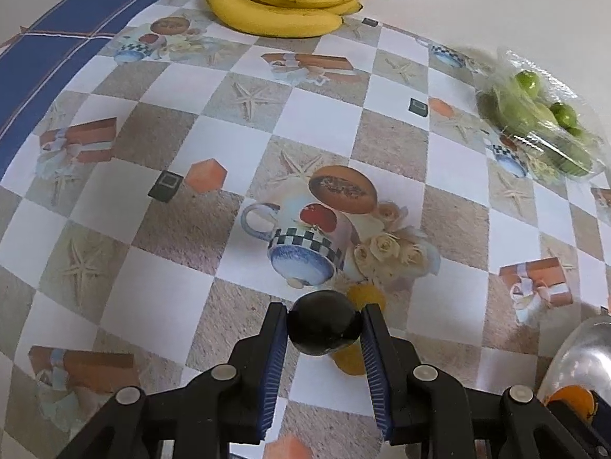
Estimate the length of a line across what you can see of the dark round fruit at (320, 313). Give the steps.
Actual span ≈ 2.3 cm
Edge pixels: (313, 291), (333, 351)
Span in the image = √((333 − 313)² + (351 − 291)²) = 63 px
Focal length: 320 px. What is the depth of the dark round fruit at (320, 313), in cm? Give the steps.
Distance = focal length × actual span ÷ span in the image = 320 × 2.3 ÷ 63 = 11.7 cm
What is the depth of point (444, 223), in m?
0.247
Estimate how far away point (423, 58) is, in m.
0.348
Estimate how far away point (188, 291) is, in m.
0.193
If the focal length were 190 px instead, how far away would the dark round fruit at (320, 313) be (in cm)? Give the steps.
Distance = focal length × actual span ÷ span in the image = 190 × 2.3 ÷ 63 = 6.9 cm
